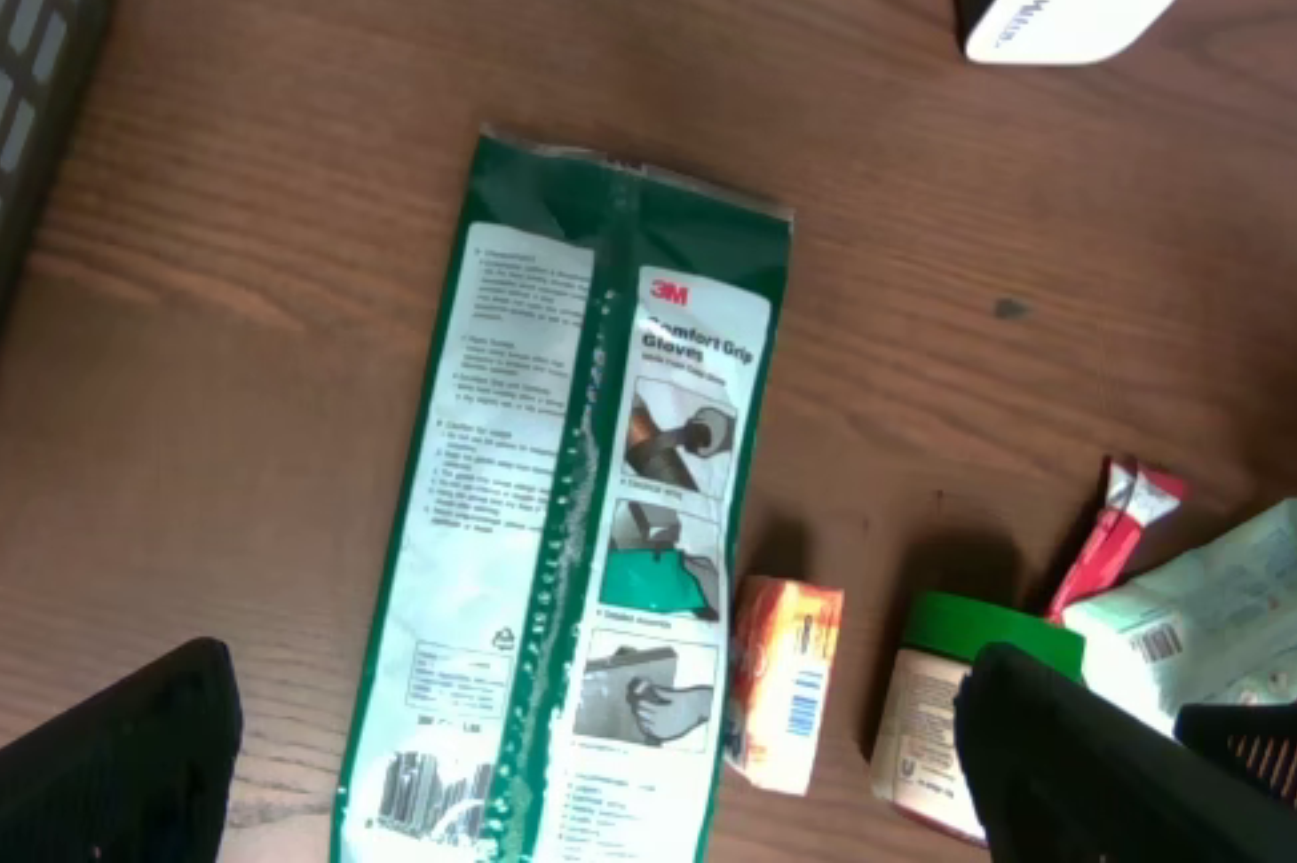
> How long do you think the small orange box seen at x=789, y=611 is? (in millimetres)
75 millimetres.
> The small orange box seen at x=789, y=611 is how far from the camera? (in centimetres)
32.2 centimetres.
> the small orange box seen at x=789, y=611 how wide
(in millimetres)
33 millimetres.
